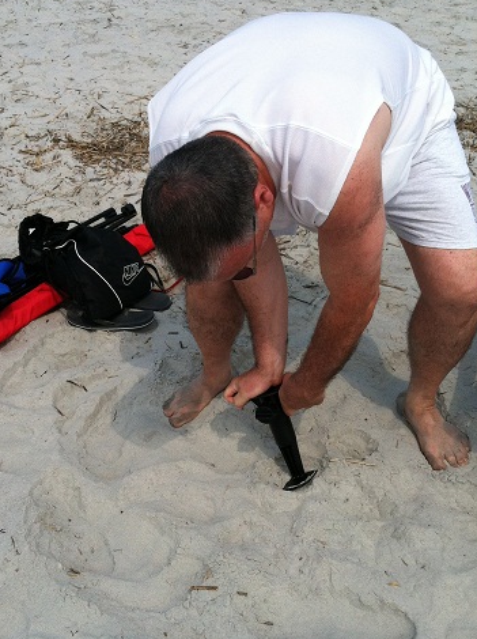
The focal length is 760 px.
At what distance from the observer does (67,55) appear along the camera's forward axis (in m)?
5.23

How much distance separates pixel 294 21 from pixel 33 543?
66.0 inches

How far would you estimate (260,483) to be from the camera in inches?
97.4

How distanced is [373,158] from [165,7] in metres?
4.78

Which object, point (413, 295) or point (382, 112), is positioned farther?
point (413, 295)

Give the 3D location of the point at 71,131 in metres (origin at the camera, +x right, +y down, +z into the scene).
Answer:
(-0.97, -1.09, 4.34)

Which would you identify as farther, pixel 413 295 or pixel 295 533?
pixel 413 295

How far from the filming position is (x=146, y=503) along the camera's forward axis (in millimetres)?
2403

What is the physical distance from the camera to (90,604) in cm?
211

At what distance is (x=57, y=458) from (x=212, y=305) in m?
0.73

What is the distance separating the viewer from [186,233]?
170 centimetres

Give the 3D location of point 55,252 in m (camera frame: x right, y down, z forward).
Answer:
(-0.75, -0.28, 3.08)

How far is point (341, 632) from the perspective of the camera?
80.9 inches

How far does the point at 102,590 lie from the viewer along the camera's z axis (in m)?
2.15

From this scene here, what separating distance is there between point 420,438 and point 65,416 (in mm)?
1229

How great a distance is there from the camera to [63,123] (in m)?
4.42

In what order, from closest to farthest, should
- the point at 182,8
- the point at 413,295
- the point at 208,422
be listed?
the point at 208,422 → the point at 413,295 → the point at 182,8

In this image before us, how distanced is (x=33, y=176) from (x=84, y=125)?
59 cm

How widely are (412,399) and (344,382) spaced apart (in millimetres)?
310

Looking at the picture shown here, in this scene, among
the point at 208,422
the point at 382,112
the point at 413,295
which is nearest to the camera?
the point at 382,112

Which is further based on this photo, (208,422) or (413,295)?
(413,295)

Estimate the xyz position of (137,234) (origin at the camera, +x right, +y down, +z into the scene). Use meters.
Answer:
(-0.46, -0.39, 3.46)

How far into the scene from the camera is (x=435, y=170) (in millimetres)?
2208
